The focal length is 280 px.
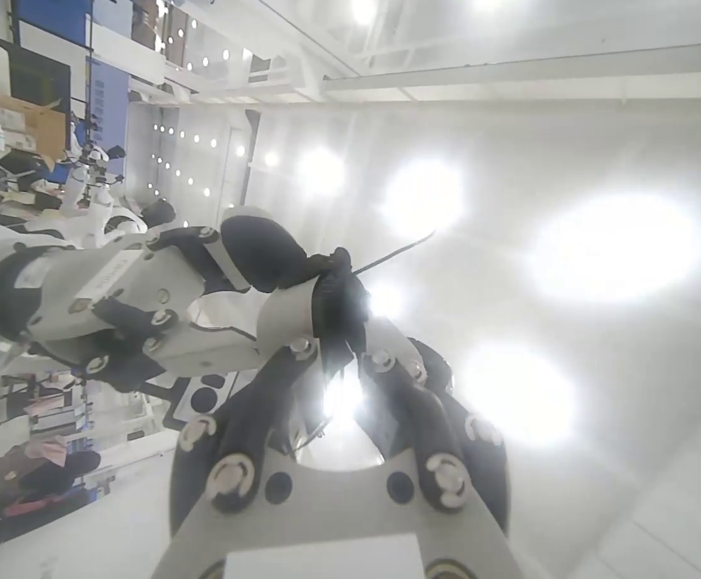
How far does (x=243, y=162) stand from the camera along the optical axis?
5364 millimetres

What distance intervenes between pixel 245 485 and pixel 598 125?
2.72 meters

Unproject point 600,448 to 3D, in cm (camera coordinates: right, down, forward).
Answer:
(155.8, 99.0, 179.3)

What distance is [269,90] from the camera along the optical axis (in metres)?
3.83

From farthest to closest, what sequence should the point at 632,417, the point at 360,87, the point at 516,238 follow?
1. the point at 360,87
2. the point at 516,238
3. the point at 632,417

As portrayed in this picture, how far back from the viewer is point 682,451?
145.0cm

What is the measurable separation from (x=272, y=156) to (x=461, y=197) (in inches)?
140.23

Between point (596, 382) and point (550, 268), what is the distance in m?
0.77

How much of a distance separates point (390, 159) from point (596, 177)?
5.882 feet

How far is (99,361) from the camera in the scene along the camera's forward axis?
13.8 centimetres

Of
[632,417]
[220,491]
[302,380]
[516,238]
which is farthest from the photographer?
[516,238]

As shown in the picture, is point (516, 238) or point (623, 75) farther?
point (516, 238)

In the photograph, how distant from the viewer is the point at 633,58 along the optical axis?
4.712ft

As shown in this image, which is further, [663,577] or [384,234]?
[384,234]

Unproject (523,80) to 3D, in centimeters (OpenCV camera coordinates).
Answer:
(109.7, -132.6, 178.9)

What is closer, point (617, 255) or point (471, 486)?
point (471, 486)

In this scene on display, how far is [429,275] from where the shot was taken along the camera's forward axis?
8.856 feet

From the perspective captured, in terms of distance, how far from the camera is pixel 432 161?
2642 millimetres

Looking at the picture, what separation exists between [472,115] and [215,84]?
504.2 centimetres

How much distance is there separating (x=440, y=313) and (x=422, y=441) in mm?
2695

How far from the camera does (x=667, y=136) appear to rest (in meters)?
1.68

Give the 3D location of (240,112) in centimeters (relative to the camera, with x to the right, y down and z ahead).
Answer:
(-202.5, -325.6, 511.8)

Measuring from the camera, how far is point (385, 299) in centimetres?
297.9
